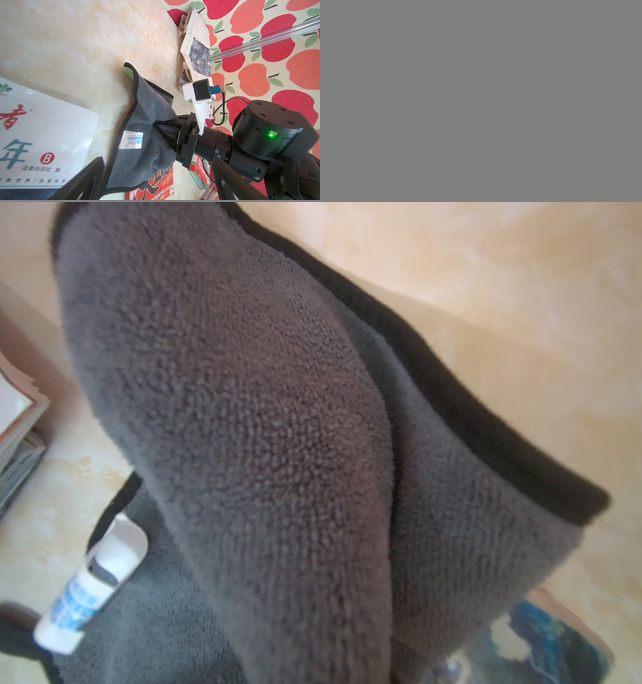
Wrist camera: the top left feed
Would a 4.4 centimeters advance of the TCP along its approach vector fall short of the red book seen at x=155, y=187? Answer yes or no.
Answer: Yes
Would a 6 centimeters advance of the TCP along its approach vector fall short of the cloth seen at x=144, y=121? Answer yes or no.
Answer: Yes
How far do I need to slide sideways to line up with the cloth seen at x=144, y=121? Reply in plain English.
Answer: Measured sideways from the fingers, the position of the cloth seen at x=144, y=121 is 29 millimeters left.
